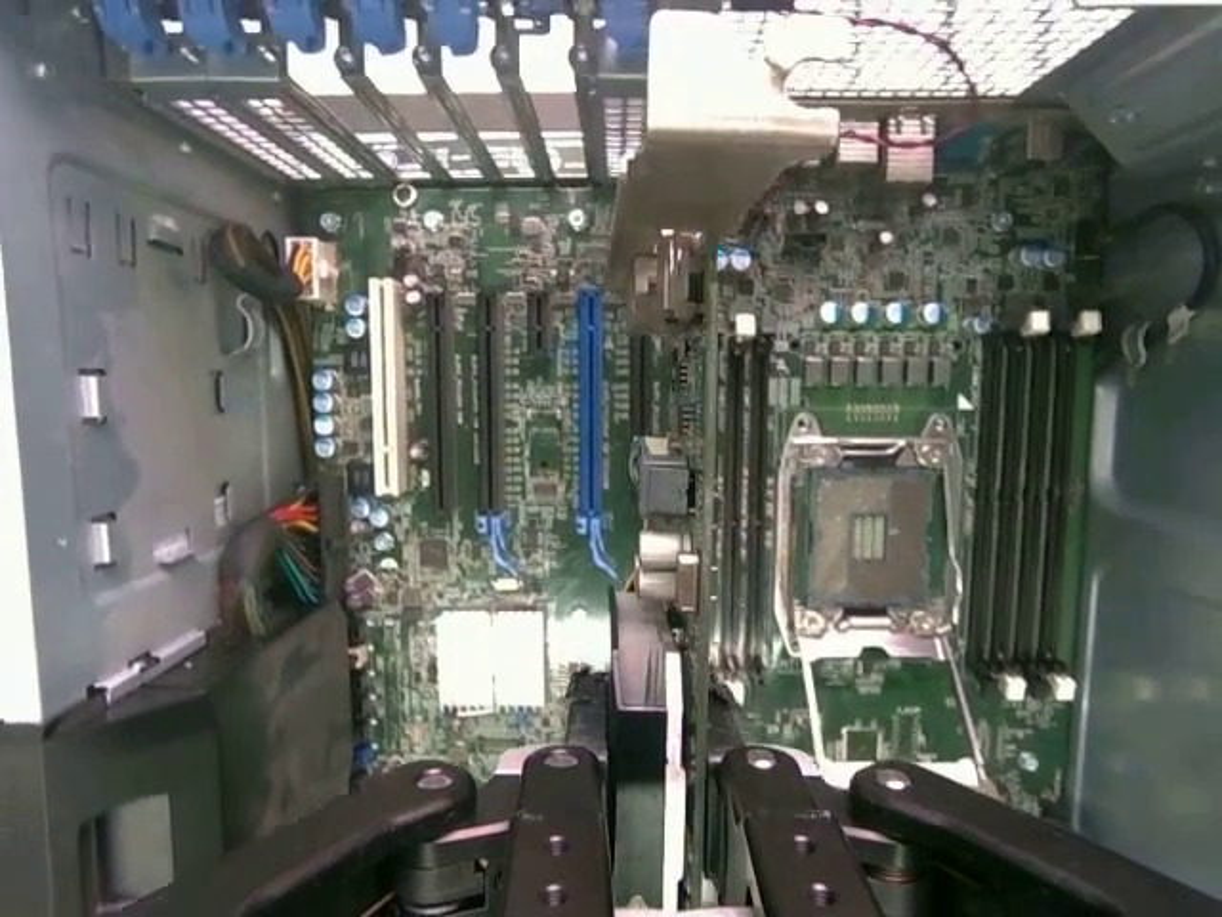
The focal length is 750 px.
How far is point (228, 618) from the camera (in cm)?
25.0
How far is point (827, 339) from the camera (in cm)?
30.5
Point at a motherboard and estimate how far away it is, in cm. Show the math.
Position in the image: (902, 329)
Opposite edges: (315, 433), (1081, 479)
Apparent size = √((1081 − 315)² + (479 − 433)²) = 767 px
Real size ≈ 31.6 cm
Distance = focal length × real size ÷ apparent size = 750 × 31.6 ÷ 767 = 30.9 cm
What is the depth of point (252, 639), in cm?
24.5
